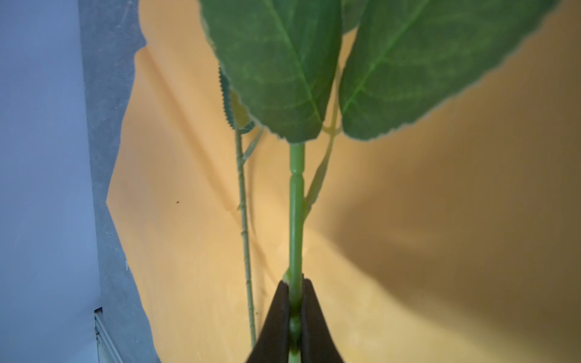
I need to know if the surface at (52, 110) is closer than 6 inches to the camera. No
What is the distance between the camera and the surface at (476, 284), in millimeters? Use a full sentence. In this image, the depth of the surface at (476, 284) is roughly 83 millimeters.
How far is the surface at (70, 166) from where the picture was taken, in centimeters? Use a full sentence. The camera sees the surface at (70, 166) at a depth of 38.5 centimeters.
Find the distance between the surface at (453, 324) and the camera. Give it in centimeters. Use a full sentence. In this image, the depth of the surface at (453, 324) is roughly 8.9 centimeters.
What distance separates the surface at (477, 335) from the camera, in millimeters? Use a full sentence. In camera coordinates, the surface at (477, 335) has a depth of 85 millimeters.
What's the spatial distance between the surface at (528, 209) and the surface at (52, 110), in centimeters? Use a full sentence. The Euclidean distance from the surface at (528, 209) to the surface at (52, 110) measures 58.2 centimeters.
